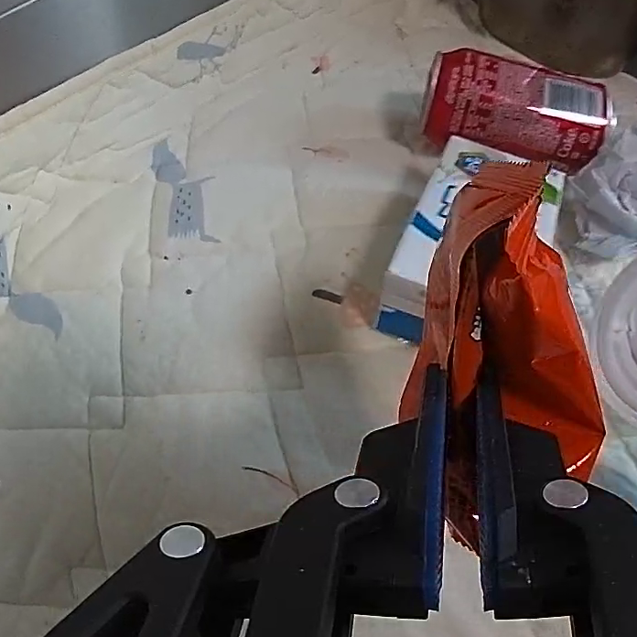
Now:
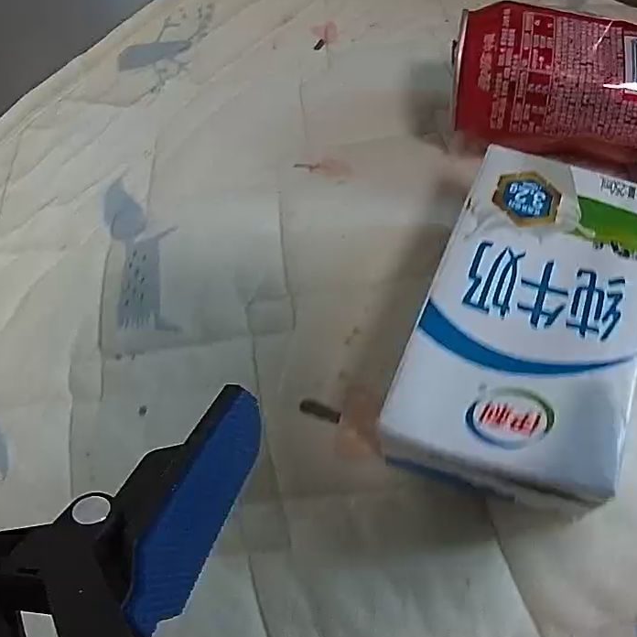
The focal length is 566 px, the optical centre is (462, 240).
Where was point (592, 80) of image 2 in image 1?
[521, 104]
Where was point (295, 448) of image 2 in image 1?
[307, 321]
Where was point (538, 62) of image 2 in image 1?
[487, 88]
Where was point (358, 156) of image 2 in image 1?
[349, 147]
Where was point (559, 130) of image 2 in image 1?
[496, 135]
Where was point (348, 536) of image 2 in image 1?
[346, 379]
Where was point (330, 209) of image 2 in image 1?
[330, 178]
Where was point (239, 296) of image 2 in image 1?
[265, 225]
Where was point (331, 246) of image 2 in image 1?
[332, 200]
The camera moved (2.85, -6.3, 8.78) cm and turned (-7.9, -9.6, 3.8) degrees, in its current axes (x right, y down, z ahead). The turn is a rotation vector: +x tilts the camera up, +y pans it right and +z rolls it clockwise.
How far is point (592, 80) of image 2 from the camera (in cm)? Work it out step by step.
Same point in image 1: (521, 104)
Lens distortion: too large to triangulate
Estimated depth ≈ 20.2 cm
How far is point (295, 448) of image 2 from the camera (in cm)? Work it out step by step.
Same point in image 1: (307, 321)
Lens distortion: too large to triangulate
Estimated depth ≈ 16.9 cm
